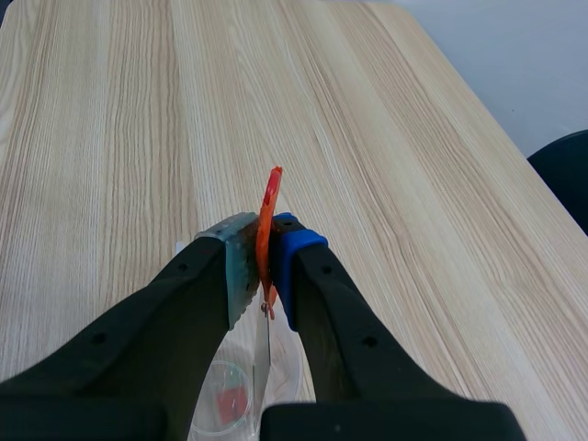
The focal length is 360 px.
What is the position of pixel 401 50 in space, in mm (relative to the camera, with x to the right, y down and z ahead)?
(154, -253, 535)

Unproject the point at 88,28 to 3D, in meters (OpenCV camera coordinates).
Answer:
(-0.271, -0.244, 0.456)

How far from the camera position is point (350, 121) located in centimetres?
42.7

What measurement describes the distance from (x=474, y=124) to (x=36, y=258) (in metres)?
0.493

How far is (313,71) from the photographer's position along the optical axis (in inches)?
18.63

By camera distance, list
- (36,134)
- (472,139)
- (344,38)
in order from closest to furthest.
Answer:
(36,134)
(472,139)
(344,38)

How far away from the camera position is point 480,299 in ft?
1.044

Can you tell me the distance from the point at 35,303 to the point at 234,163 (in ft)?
0.671

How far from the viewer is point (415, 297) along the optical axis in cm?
31.0

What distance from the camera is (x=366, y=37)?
21.27 inches

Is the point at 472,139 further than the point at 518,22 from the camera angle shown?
No

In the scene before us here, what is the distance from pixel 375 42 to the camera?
53.6 centimetres

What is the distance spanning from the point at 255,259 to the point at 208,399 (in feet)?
0.560

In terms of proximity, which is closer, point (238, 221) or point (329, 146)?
point (238, 221)

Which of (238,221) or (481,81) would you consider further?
(481,81)

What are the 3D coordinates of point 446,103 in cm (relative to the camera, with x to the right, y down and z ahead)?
(19.7, -15.4, 47.6)

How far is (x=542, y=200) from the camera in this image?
1.309 ft

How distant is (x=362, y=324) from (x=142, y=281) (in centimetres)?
25.6

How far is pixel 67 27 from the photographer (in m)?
0.452

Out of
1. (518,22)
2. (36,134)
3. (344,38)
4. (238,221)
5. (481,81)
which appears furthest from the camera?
(481,81)

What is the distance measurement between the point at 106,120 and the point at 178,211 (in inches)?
5.65

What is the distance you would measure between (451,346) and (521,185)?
0.227 metres

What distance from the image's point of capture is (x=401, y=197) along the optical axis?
373 millimetres
